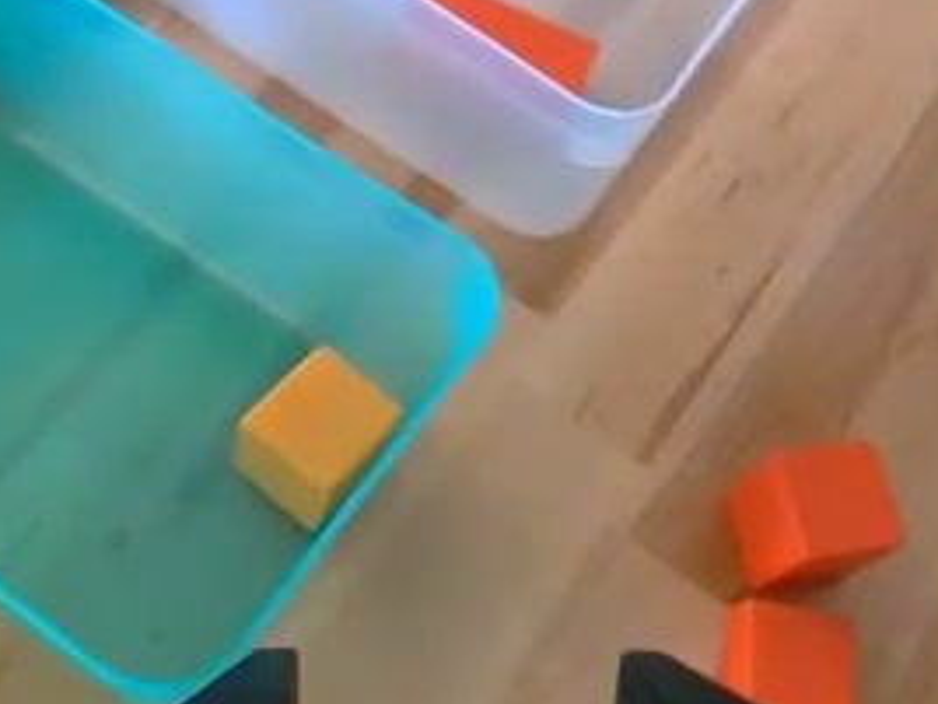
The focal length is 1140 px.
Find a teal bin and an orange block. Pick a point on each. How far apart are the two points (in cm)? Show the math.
Teal bin: pixel (400, 222), depth ≈ 26.3 cm
Orange block: pixel (316, 429), depth ≈ 27.4 cm
Gap in the image plane ≈ 5.1 cm
Depth gap = 27.4 - 26.3 = 1.1 cm
Straight-line distance = sqrt(gap in the image plane^2 + depth gap^2) = sqrt(5.1^2 + 1.1^2) = 5.2 cm
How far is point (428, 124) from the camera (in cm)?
32.2
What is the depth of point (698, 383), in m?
0.331
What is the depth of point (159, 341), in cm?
31.0
